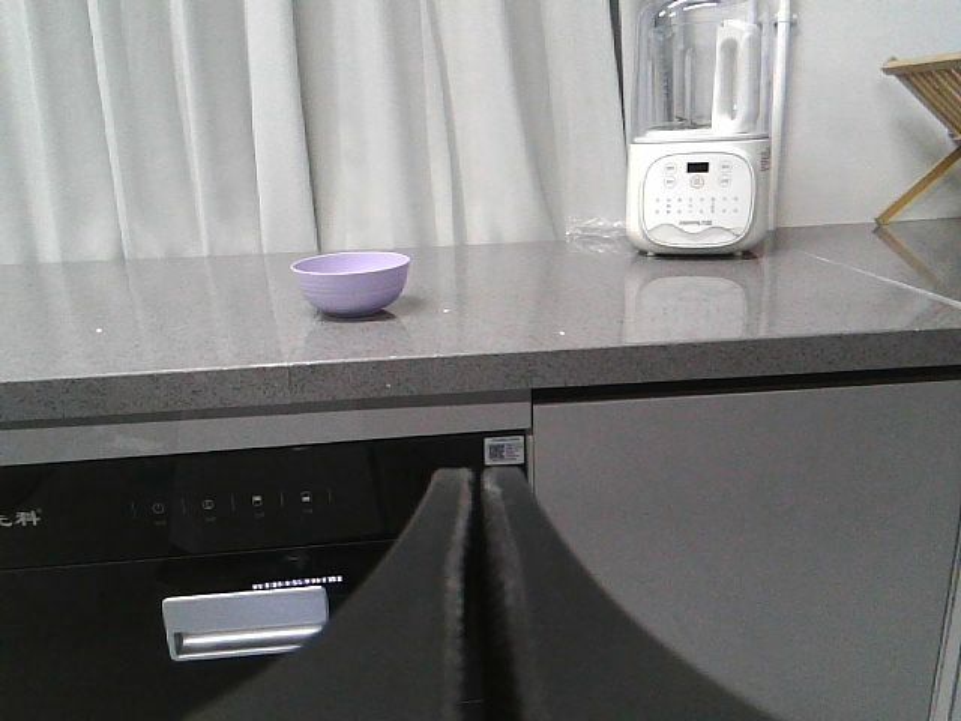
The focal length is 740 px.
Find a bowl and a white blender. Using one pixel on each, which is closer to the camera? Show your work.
Bowl: pixel (355, 284), depth ≈ 78.3 cm
White blender: pixel (709, 98), depth ≈ 108.2 cm
Compare the depths: 78.3 < 108.2
Closer: bowl
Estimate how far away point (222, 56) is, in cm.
119.7
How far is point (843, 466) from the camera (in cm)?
76.6
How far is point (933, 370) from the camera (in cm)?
74.7
